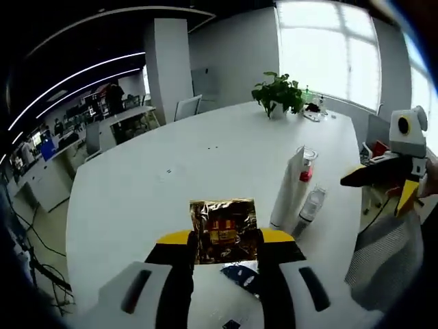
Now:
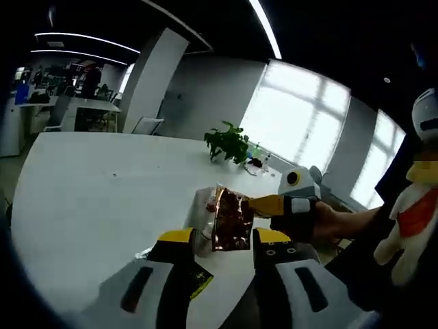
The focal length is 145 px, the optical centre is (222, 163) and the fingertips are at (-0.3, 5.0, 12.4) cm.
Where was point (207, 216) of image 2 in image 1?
[301, 188]
